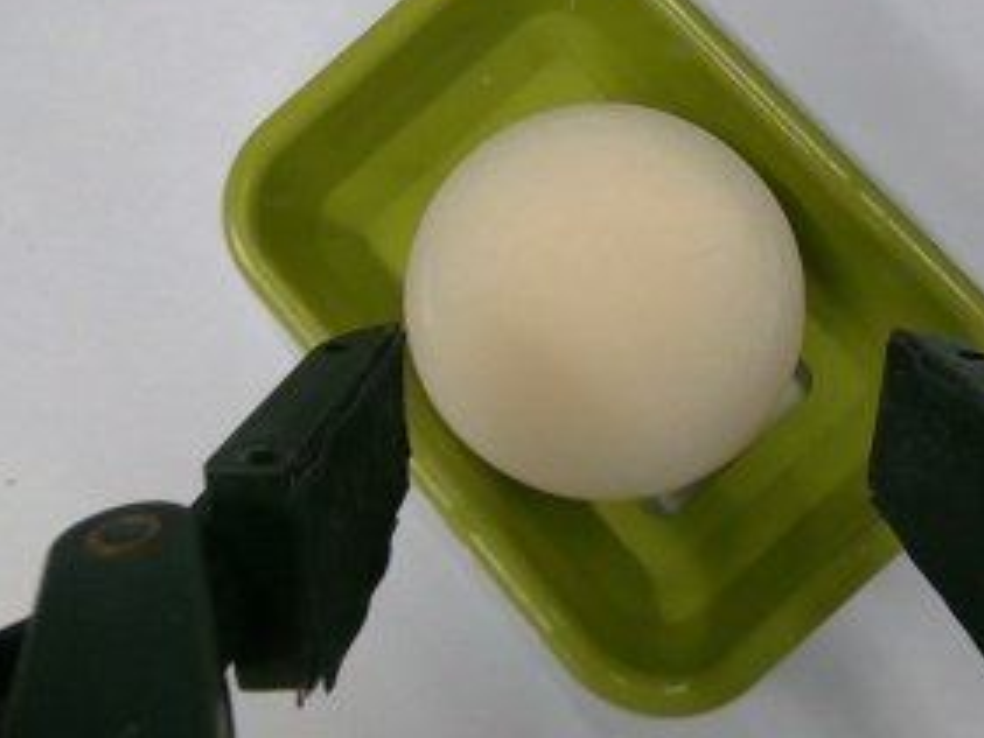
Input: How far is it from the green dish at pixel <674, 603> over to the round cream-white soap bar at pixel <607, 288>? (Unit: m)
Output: About 0.07 m.
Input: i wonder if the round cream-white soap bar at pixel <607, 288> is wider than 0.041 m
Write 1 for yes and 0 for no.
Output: 1
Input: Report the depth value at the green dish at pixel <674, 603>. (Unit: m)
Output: About 0.14 m.
